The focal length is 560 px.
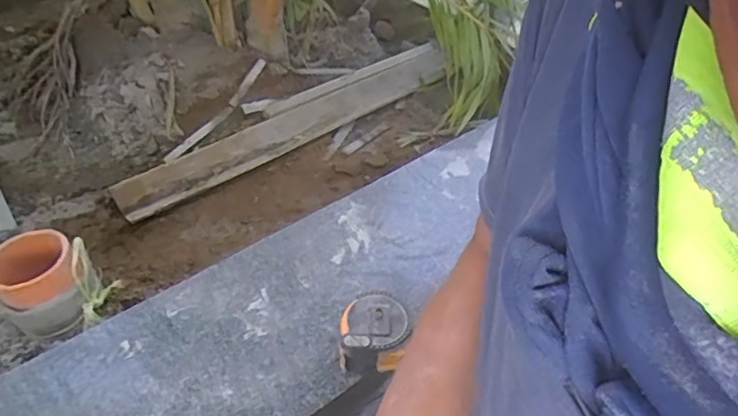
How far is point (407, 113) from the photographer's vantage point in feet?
3.470

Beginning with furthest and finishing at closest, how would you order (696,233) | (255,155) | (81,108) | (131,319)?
(81,108) > (255,155) > (131,319) > (696,233)

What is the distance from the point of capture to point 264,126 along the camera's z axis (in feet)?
3.072

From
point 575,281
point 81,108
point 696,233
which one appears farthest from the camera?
point 81,108

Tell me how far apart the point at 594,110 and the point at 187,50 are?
3.093ft

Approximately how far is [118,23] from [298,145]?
41.7 centimetres

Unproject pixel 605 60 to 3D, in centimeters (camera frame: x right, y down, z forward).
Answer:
(6.8, -4.2, 16.1)

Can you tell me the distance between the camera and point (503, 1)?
40.02 inches

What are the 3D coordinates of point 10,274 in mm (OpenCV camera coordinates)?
(-369, 68, 581)

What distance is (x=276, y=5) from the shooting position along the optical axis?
101.8cm

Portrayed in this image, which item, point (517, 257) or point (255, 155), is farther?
point (255, 155)

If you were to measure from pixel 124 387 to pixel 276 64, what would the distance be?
2.121ft

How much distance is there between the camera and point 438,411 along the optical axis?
1.170 feet

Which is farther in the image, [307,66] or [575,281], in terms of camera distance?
[307,66]

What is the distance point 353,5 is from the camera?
1.382 m

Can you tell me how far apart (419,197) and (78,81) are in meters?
0.732

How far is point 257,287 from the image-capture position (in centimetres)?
60.6

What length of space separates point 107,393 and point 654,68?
522mm

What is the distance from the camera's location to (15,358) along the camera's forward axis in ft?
1.996

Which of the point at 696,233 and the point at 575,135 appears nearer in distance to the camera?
the point at 696,233

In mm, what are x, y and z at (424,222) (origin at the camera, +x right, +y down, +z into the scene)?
(67, 17, 685)

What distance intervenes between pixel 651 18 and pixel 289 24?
967 millimetres

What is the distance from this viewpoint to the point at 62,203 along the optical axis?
0.871 metres
